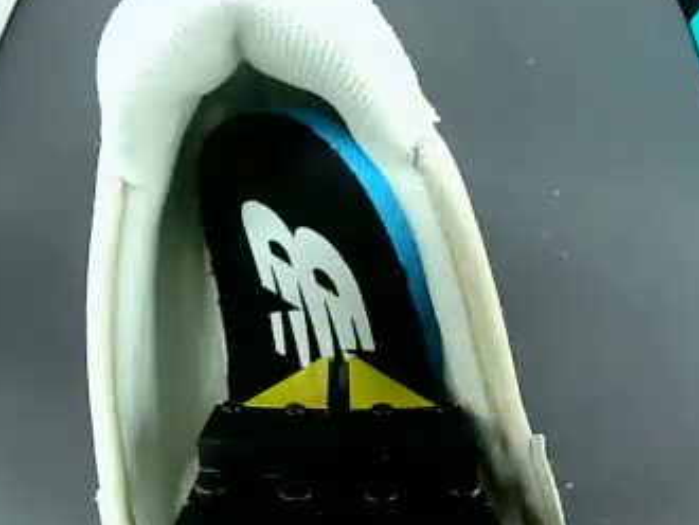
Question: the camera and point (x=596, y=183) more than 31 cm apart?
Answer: no

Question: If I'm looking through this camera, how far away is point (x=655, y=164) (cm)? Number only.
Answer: 18.0

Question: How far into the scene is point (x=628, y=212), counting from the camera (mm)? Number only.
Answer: 175

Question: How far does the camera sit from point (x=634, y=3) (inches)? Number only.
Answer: 7.7

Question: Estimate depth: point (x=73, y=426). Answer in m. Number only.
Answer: 0.143

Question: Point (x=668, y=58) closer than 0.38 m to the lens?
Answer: yes

